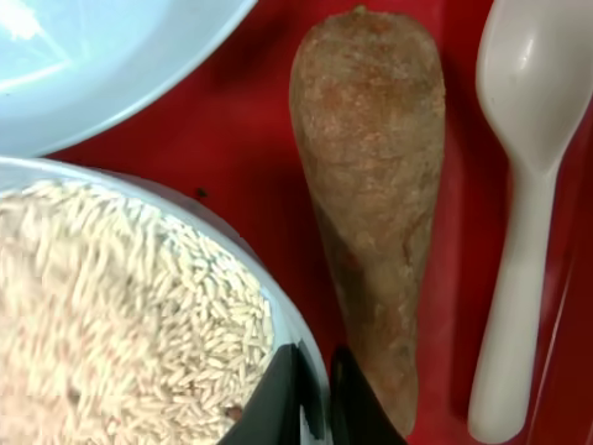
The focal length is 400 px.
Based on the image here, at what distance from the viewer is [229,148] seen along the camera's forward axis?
0.335ft

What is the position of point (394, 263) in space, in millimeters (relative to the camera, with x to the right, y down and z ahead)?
(23, 10, 91)

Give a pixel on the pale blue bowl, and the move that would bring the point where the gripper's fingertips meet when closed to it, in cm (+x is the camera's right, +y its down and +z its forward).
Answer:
(71,173), offset (-5.6, -4.5, -0.1)

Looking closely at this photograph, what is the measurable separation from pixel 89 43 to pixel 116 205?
0.036 metres

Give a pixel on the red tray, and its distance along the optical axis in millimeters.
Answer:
(243, 111), 99 millimeters

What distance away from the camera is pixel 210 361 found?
110mm

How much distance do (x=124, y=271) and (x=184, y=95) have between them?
0.152 feet

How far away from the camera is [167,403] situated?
4.44 inches

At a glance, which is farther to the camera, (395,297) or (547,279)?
(547,279)

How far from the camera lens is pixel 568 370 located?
13.3 cm

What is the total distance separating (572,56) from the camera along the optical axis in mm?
94

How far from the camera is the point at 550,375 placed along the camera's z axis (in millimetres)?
137

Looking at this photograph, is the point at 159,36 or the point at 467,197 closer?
the point at 159,36

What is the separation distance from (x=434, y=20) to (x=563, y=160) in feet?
0.183

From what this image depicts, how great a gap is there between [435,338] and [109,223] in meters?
0.102

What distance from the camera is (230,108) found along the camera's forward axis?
3.89 inches

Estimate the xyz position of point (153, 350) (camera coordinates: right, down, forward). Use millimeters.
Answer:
(-38, 34, 110)

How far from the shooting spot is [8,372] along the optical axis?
107mm

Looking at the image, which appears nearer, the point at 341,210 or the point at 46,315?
the point at 341,210
